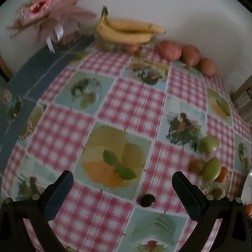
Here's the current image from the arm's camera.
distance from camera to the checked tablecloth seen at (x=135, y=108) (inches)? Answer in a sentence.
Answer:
The estimated depth of the checked tablecloth seen at (x=135, y=108) from the camera is 9.8 in.
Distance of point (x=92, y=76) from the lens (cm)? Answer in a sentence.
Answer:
The distance between the lens and point (x=92, y=76) is 28.1 cm.
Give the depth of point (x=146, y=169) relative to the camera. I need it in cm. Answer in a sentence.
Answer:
From where the picture was taken, point (x=146, y=169) is about 19.9 cm away.
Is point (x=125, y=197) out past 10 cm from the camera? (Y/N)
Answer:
Y
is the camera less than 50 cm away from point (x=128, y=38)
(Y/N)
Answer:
Y
